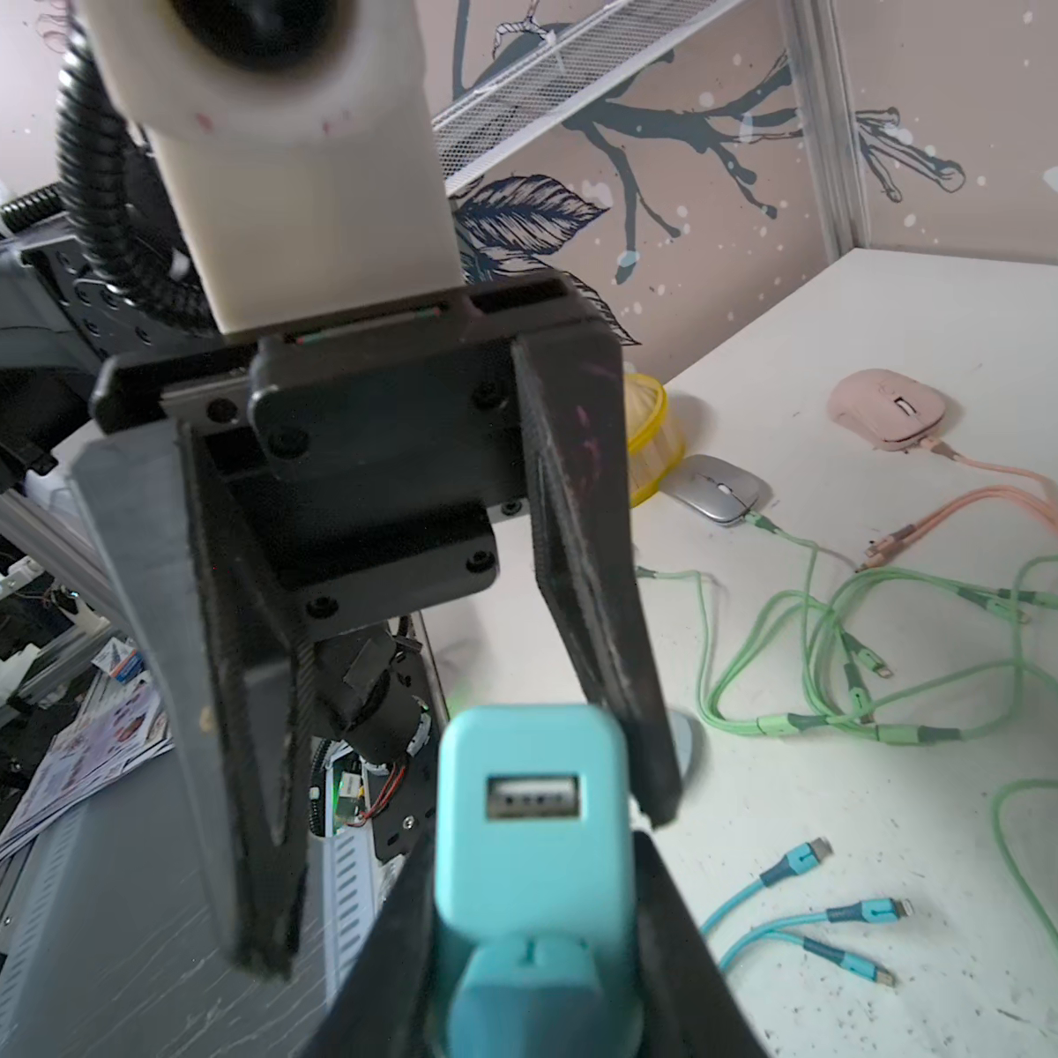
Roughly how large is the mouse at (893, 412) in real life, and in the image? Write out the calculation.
Real size ≈ 8.9 cm
Endpoints: (837, 384), (933, 432)
Size in pixels = √((933 - 837)² + (432 - 384)²) = 107 px
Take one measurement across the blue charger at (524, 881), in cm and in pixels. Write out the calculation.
Real size ≈ 2.5 cm
Endpoints: (435, 881), (633, 881)
Size in pixels = 633 - 435 = 198 px
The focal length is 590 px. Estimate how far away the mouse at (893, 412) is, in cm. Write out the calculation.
Distance from the camera = focal length × real size / size in pixels = 590 × 8.9 / 107 = 49.1 cm
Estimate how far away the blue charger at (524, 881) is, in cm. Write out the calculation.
Distance from the camera = focal length × real size / size in pixels = 590 × 2.5 / 198 = 7.4 cm
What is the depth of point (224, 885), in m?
0.076
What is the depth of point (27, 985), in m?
0.547
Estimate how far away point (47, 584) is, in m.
1.077
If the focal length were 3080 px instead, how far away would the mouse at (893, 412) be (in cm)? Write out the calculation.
Distance from the camera = focal length × real size / size in pixels = 3080 × 8.9 / 107 = 256.2 cm
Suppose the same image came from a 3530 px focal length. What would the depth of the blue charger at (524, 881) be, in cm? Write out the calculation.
Distance from the camera = focal length × real size / size in pixels = 3530 × 2.5 / 198 = 44.6 cm
